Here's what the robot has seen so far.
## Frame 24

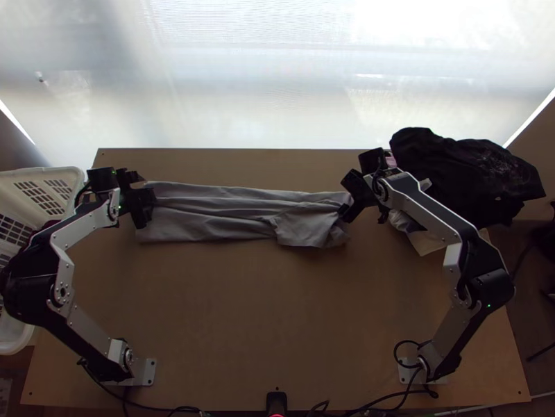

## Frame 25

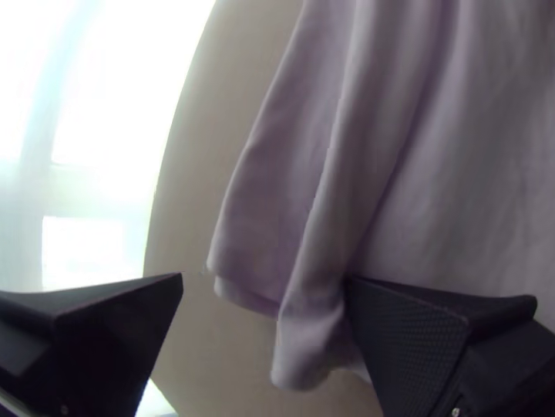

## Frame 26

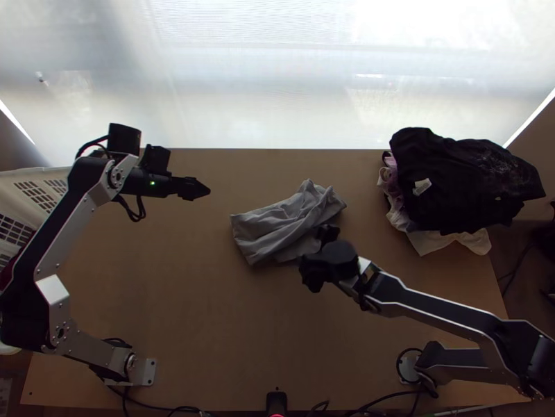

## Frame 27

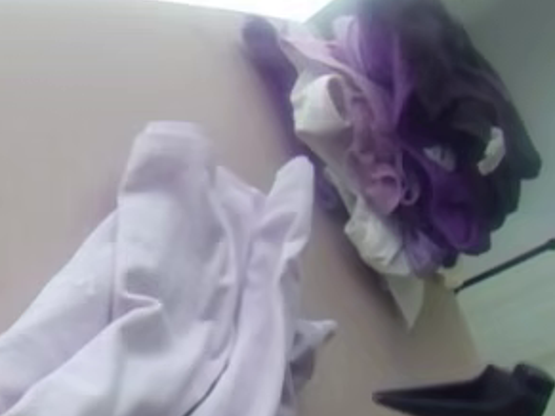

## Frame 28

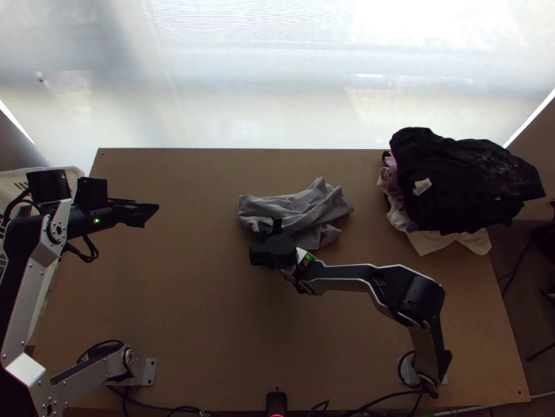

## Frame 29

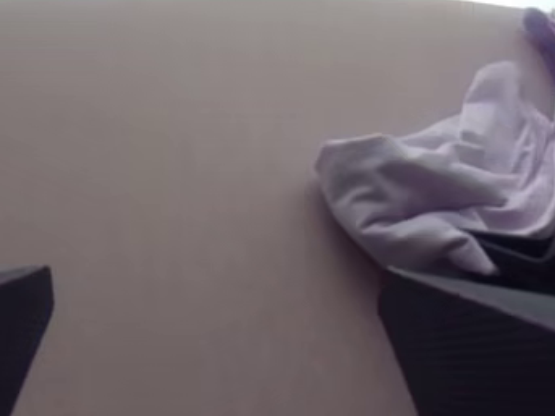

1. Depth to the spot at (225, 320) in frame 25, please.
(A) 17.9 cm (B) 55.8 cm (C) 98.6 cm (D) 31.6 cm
A
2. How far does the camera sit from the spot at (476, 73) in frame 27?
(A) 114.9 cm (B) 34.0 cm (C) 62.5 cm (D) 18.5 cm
C
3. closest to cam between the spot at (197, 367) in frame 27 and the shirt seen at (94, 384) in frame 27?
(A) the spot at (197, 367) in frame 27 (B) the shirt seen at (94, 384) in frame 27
B
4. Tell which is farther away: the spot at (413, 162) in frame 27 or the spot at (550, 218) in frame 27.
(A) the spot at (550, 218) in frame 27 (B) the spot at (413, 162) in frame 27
A
